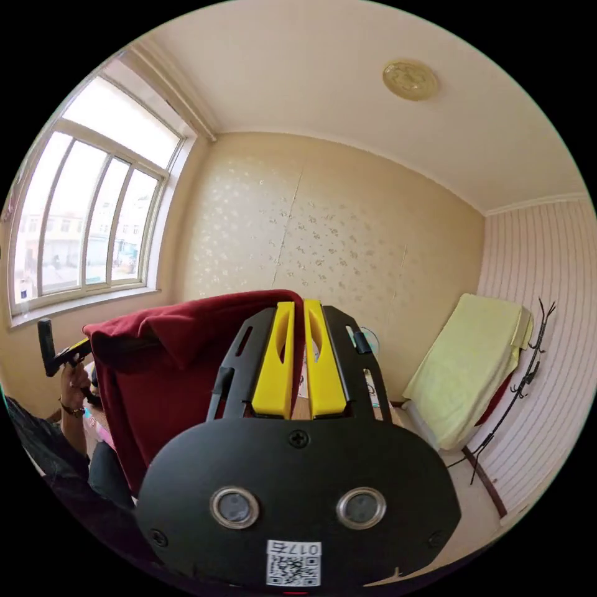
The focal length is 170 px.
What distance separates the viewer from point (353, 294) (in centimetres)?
161.7

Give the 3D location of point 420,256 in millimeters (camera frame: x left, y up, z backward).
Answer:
(-1196, 479, -1432)

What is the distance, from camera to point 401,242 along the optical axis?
4.699 ft

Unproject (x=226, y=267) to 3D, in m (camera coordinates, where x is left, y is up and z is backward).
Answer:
(0.786, 0.412, -1.764)

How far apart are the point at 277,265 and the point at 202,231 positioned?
969 millimetres

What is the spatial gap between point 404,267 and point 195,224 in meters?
2.271

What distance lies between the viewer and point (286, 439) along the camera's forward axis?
4.5 cm

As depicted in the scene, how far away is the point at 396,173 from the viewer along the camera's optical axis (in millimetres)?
1275

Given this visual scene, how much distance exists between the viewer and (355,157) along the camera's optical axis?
50.61 inches

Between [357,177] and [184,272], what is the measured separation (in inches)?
83.43

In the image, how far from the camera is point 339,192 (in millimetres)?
1399

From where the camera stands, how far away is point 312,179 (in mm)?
1396

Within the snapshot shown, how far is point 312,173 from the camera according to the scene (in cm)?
137.8

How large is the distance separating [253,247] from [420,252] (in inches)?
66.59

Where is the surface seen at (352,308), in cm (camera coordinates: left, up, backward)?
(-52.4, -2.7, -164.6)

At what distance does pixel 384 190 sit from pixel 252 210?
1300 millimetres

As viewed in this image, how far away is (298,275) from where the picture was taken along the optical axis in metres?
1.719

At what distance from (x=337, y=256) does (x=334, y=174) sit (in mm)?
806
